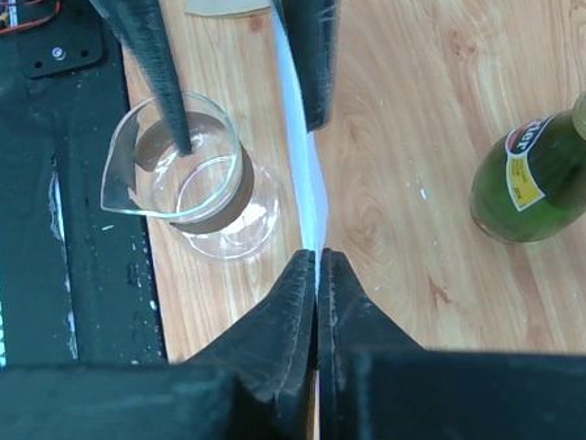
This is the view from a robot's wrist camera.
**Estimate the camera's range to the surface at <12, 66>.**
Close to 47.8 cm.

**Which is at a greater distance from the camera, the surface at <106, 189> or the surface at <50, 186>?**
Farther: the surface at <50, 186>

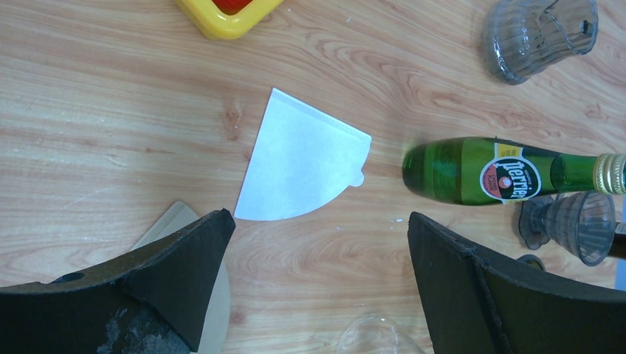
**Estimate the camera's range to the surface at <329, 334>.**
Close to 32.3 cm.

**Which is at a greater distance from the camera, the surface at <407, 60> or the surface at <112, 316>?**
Farther: the surface at <407, 60>

